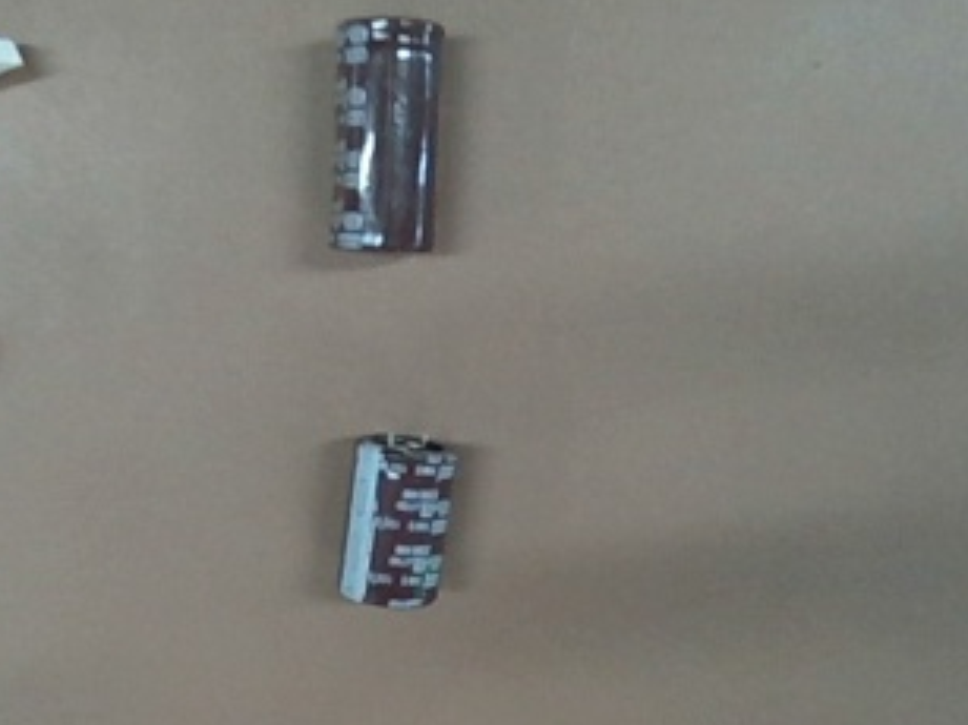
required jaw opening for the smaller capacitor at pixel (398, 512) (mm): 27
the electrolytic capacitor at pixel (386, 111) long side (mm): 61
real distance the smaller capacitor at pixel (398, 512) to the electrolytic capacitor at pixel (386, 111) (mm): 110
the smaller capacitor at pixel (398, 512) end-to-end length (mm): 50
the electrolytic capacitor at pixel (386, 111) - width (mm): 26
